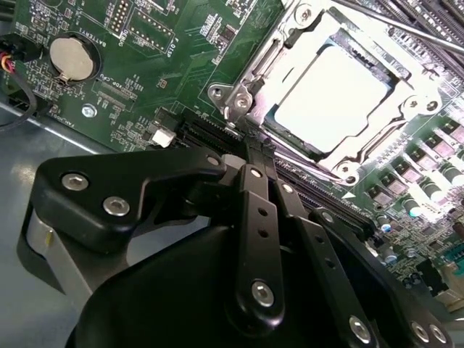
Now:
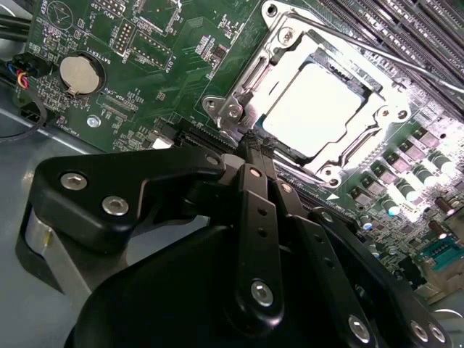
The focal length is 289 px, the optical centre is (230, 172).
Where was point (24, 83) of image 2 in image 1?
[9, 67]
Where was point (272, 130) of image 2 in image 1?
[284, 123]
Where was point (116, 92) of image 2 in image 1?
[113, 79]
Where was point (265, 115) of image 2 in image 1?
[278, 106]
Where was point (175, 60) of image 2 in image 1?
[177, 43]
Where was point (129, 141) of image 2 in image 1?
[128, 133]
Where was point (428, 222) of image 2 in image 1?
[452, 223]
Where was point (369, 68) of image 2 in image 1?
[397, 52]
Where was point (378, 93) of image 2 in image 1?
[406, 81]
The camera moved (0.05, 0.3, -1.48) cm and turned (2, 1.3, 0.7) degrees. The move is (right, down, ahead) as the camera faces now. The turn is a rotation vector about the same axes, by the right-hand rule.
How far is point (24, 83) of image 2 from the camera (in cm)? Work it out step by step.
Match in image 1: (9, 67)
Lens distortion: small
With the camera's turn undone = (9, 67) rotated by (-2, -1.3, -0.7) degrees = (0, 79)
Parallax in x = 0 - 24 = -24 px
Pixels from centre = 0 - 230 = -230 px
Depth = (focal length * move right - pixels from centre * move ahead) / parallax = (289 * 0.05 - (-230) * (-1.48)) / (-24) = (14.45 - 340.4) / (-24) = -325.95 / (-24) = 13.6 cm
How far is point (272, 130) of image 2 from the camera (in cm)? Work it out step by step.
Match in image 1: (284, 123)
Lens distortion: small
With the camera's turn undone = (284, 123) rotated by (-2, -1.3, -0.7) degrees = (276, 133)
Parallax in x = 276 - 272 = 4 px, too small to triangulate
Depth ~ 16.1 cm
